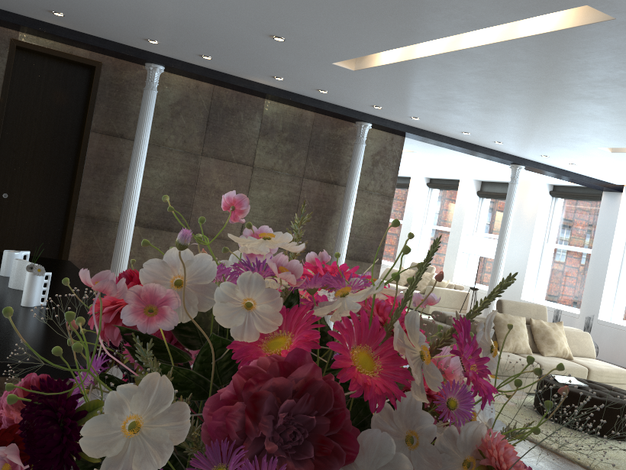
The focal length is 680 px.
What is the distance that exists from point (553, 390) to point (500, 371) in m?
0.79

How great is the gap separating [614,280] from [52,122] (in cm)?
944

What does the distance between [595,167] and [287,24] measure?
253 inches

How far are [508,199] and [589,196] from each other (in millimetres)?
2729

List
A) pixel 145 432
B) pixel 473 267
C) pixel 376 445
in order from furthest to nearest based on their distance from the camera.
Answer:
pixel 473 267 > pixel 376 445 > pixel 145 432

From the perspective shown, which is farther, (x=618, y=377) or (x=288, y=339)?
(x=618, y=377)

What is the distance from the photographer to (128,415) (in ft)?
1.40

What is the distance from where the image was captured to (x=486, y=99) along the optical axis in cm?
695

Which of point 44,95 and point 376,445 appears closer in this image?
point 376,445

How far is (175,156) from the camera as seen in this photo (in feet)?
27.3

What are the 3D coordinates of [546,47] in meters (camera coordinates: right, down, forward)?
(1.69, -1.35, 4.90)

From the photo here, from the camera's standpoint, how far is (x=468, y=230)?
15154mm

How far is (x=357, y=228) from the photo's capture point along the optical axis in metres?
9.72

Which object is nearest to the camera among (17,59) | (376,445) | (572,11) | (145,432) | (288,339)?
(145,432)

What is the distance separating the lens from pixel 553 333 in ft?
26.5

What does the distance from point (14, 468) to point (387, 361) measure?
10.4 inches

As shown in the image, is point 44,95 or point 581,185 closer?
point 44,95

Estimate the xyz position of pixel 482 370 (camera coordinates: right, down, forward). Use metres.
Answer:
(0.14, 0.11, 0.58)

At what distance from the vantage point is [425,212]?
16822mm

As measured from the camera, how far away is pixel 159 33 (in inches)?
262

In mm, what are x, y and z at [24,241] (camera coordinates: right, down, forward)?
(-3356, 80, 7834)

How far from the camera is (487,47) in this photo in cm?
517

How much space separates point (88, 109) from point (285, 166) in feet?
8.55
